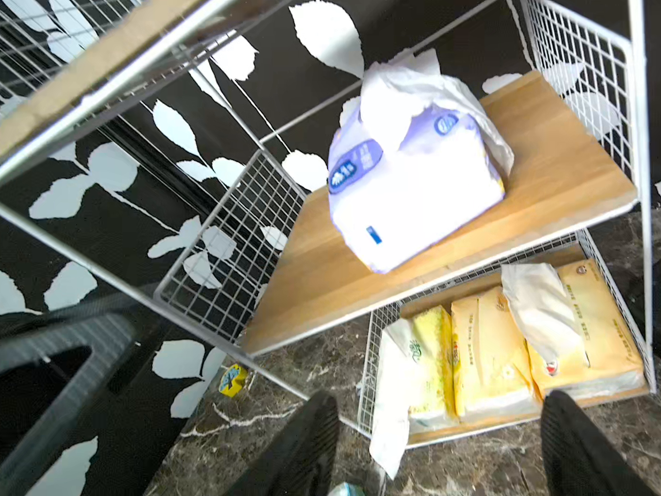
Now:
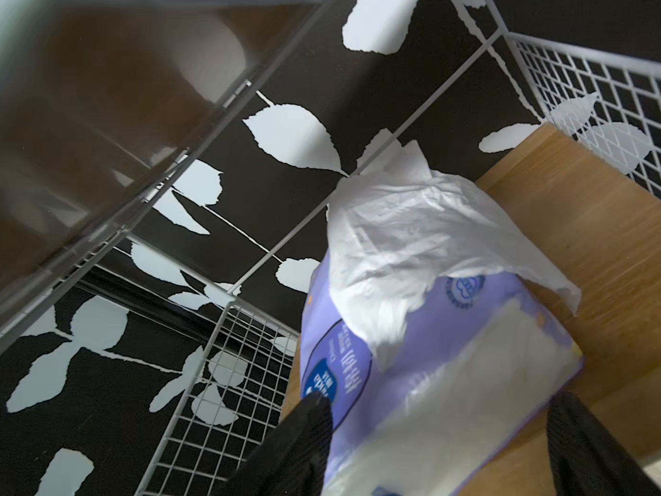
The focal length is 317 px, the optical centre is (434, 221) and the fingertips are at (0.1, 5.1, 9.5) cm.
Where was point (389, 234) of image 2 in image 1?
[407, 90]
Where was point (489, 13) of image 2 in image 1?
out of view
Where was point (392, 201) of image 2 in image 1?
[412, 77]
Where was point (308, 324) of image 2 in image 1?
[335, 149]
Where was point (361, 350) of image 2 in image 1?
[376, 150]
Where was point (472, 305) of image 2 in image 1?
[447, 134]
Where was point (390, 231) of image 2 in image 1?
[408, 89]
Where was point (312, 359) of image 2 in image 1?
[339, 161]
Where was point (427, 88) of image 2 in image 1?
[451, 19]
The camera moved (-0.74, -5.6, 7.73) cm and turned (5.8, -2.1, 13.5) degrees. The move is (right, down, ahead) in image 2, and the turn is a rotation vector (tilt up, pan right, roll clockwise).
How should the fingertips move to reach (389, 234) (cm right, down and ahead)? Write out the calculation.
Same point in image 1: (407, 90)
Lens distortion: small, but non-square pixels can throw off triangulation
Depth by eye ≈ 13.1 cm
Right of the camera = (x - centre x) * depth / focal length = (389 - 434) * 13.1 / 317 = -1.9 cm
Down from the camera = (y - centre y) * depth / focal length = (234 - 221) * 13.1 / 317 = 0.5 cm
Offset = (right, down, depth) - fingertips = (-1.9, 0.5, 13.1) - (0.1, 5.1, 9.5) = (-2.0, -4.6, 3.6) cm
Is that point where the fingertips would close? no
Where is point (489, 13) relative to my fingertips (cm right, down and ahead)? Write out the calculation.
Same point in image 1: out of view, so can't triangulate
Depth by eye ≈ 25.9 cm
Right of the camera ≈ 4.5 cm
Down from the camera ≈ -15.8 cm
Offset = (right, down, depth) - fingertips = (4.5, -15.8, 25.9) - (0.1, 5.1, 9.5) = (4.4, -20.9, 16.4) cm
Is that point where the fingertips would close? no
